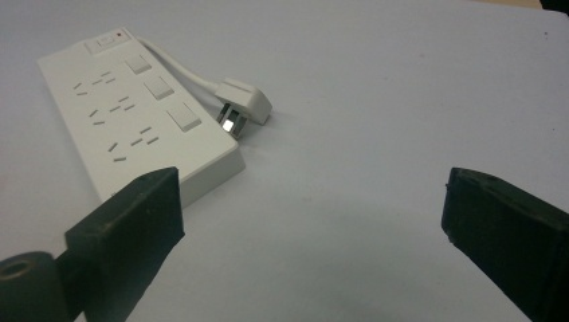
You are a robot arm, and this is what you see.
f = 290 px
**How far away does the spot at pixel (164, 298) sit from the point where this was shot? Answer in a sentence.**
Its depth is about 15.8 cm.

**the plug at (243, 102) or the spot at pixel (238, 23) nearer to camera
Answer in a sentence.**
That's the plug at (243, 102).

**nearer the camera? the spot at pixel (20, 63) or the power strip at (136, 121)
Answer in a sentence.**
The power strip at (136, 121) is in front.

